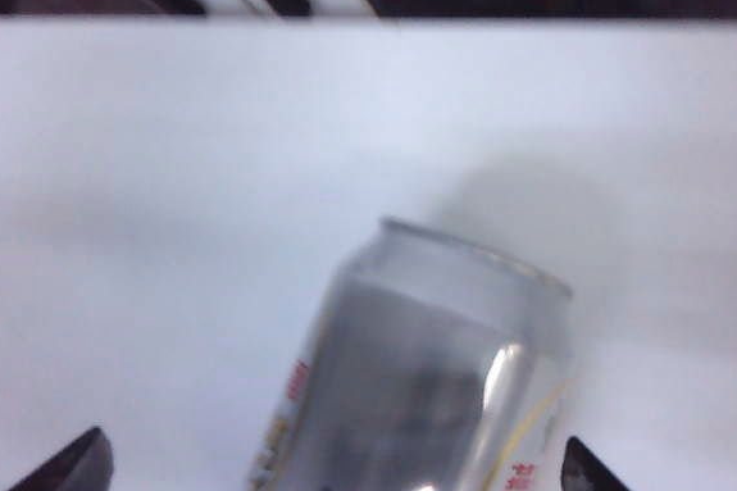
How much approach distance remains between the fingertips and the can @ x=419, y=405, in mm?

Approximately 20 millimeters.

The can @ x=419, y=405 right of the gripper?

yes

